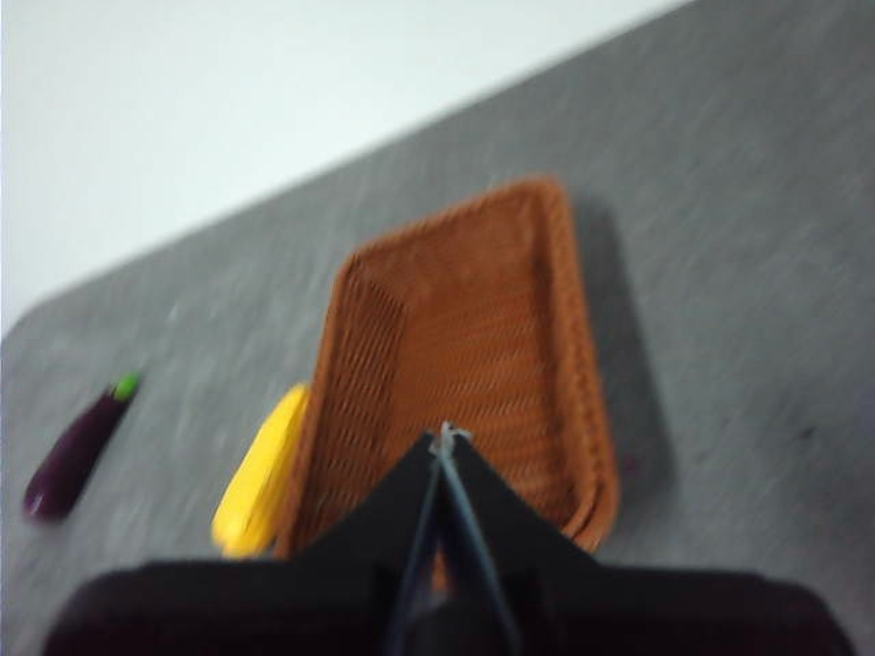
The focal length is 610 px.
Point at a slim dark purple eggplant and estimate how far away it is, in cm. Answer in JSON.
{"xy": [56, 485], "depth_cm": 56.4}
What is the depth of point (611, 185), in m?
0.497
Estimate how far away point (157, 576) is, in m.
0.056
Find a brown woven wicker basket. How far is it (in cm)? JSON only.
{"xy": [457, 321], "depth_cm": 46.9}
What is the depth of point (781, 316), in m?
0.355
